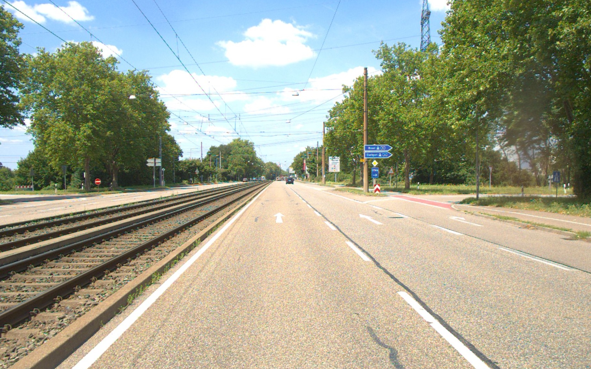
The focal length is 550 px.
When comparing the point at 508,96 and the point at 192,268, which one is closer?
the point at 192,268

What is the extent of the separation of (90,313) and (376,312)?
312 centimetres

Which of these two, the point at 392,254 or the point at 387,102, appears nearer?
the point at 392,254

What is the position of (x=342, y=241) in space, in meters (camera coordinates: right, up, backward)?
(1.13, -1.30, -13.25)

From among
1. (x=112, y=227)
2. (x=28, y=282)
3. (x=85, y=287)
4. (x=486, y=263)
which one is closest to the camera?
(x=85, y=287)

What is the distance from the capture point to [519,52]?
24798mm

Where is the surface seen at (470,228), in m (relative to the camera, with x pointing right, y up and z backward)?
(5.48, -1.32, -17.43)

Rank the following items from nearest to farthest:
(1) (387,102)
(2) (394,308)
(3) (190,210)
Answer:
(2) (394,308), (3) (190,210), (1) (387,102)

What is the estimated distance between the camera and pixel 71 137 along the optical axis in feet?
207

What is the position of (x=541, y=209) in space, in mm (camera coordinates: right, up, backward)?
(10863, -1049, -24644)

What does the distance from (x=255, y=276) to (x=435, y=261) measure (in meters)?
3.75

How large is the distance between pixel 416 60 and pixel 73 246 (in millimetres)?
49715

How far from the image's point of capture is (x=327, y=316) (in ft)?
20.2

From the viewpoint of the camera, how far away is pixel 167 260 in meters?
9.30

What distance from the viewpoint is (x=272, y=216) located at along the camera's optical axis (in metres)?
21.0

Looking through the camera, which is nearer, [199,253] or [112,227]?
[199,253]

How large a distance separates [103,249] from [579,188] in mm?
30530

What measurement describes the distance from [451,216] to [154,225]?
1160 centimetres

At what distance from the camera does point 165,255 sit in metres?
10.4

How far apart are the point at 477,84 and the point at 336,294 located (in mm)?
22241

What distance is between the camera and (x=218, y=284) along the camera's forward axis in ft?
25.8

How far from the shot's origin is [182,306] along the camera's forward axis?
651 centimetres

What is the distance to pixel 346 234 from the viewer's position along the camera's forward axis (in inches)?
598
